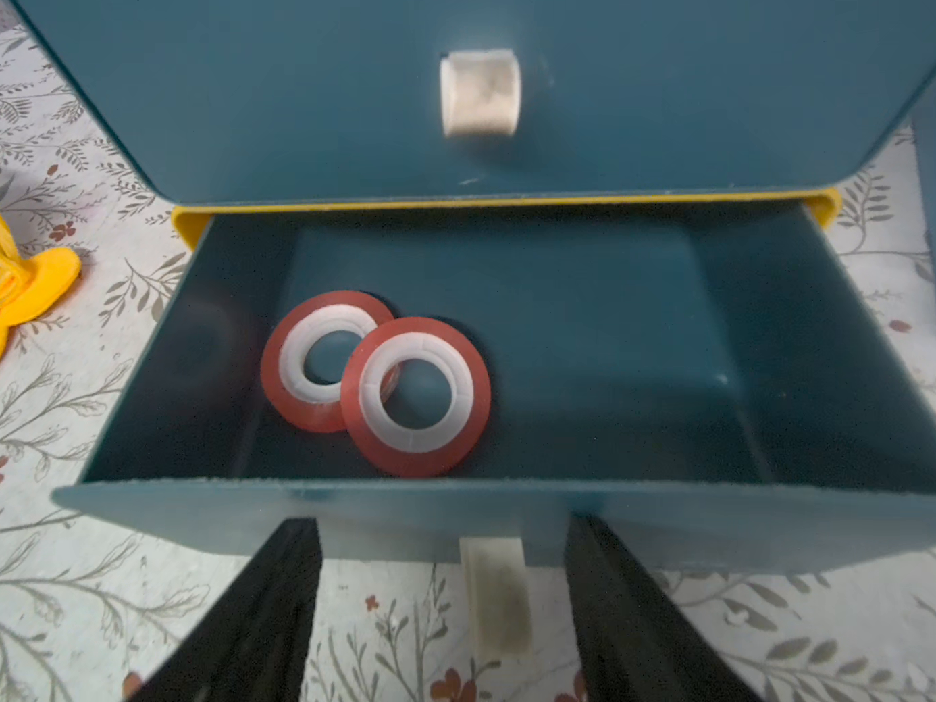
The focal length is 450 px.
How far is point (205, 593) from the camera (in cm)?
14.6
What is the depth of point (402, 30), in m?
0.09
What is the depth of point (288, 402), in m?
0.16
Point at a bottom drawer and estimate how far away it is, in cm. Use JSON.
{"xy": [710, 407], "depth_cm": 15.7}
